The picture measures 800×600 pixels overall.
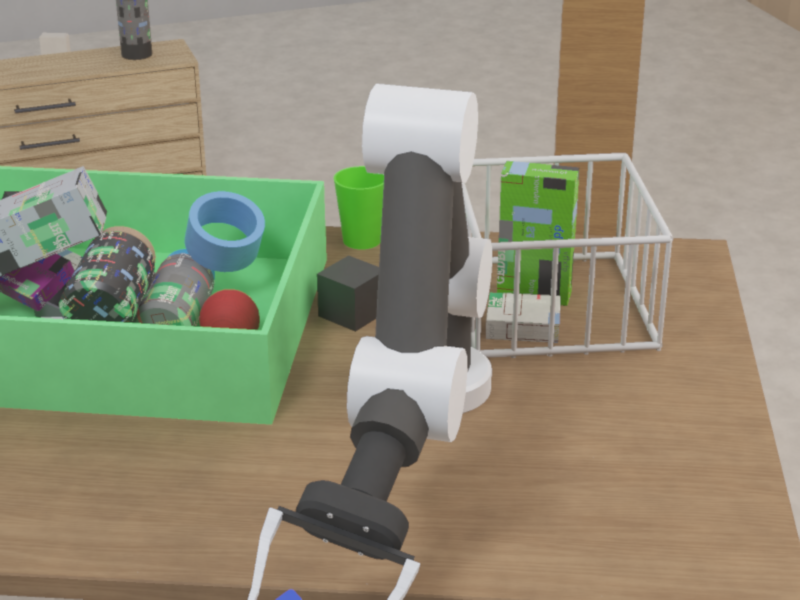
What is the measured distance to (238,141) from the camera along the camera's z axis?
434.0cm

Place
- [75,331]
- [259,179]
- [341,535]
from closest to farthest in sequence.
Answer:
1. [341,535]
2. [75,331]
3. [259,179]

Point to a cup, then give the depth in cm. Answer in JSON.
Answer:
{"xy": [359, 206], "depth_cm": 202.3}

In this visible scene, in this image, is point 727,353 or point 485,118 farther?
point 485,118

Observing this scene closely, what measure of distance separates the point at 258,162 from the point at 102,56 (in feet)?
2.31

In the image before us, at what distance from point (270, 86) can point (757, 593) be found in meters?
3.50

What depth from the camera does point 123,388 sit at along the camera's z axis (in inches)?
66.53

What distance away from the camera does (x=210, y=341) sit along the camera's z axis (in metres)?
1.65

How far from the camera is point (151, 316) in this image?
1.79 m

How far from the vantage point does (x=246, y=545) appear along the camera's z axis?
4.933 ft

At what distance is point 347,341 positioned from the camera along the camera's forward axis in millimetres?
1850

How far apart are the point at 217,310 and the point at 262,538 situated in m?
0.54

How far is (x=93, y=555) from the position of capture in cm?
149.0

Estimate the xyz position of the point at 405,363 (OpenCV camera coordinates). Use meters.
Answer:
(0.005, 0.060, 1.391)

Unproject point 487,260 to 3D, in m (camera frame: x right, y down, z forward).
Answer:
(0.099, -0.045, 1.670)

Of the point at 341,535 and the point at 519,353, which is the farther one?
the point at 519,353

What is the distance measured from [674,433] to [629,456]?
0.236 feet

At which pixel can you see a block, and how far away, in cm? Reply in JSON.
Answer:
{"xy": [348, 293], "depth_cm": 185.0}

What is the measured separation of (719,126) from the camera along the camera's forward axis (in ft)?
14.53
